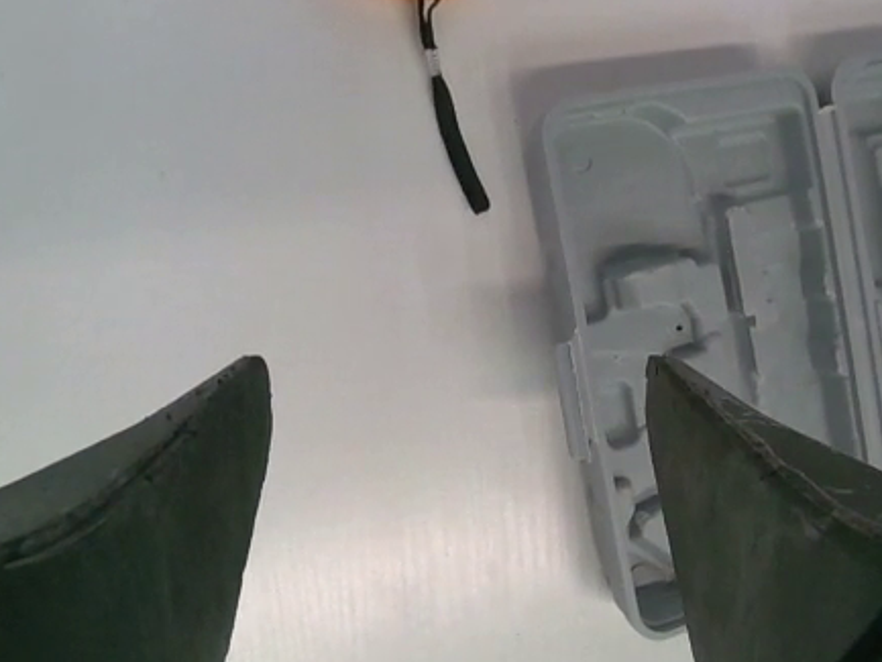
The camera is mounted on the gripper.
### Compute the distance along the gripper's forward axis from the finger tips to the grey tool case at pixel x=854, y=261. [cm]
13.0

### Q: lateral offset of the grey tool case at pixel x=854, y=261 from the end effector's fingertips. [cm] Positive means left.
-16.1

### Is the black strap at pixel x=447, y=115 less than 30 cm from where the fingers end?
Yep.

